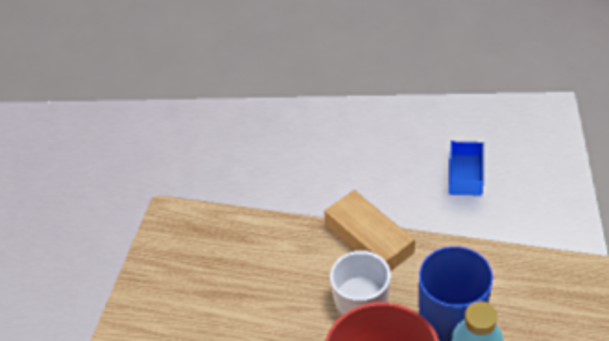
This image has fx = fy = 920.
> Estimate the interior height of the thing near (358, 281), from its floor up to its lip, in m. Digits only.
0.044
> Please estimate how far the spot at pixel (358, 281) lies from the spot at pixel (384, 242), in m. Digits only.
0.054
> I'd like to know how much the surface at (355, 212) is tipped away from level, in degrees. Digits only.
0
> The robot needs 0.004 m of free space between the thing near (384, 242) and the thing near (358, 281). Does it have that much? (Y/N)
Y
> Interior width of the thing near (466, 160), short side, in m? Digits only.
0.038
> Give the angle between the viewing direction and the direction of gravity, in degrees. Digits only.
42
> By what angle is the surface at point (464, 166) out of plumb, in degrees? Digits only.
90
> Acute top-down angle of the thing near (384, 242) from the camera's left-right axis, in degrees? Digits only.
50
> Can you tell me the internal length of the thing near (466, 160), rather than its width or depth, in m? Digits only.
0.062
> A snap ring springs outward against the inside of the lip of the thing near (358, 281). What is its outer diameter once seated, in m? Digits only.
0.061
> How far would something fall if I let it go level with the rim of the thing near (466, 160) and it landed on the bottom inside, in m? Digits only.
0.024
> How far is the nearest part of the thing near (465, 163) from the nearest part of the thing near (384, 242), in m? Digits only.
0.094
